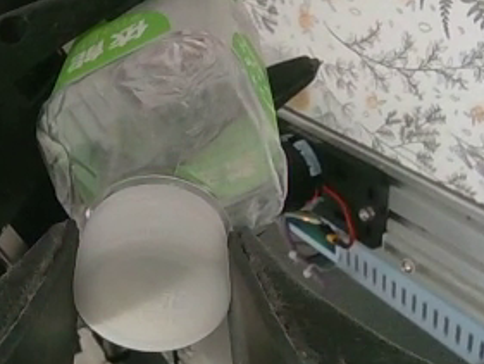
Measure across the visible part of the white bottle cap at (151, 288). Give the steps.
True span ≈ 3.6 cm
Opposite edges: (151, 180), (151, 351)
Apparent span = 351 − 180 = 171 px
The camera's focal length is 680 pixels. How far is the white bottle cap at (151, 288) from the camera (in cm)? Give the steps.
Depth = focal length × true span / apparent span = 680 × 3.6 / 171 = 14.3 cm
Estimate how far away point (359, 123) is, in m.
0.54
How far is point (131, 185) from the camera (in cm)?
14.3
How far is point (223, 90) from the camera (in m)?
0.17
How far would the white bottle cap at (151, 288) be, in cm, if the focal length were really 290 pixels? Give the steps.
Depth = focal length × true span / apparent span = 290 × 3.6 / 171 = 6.1 cm
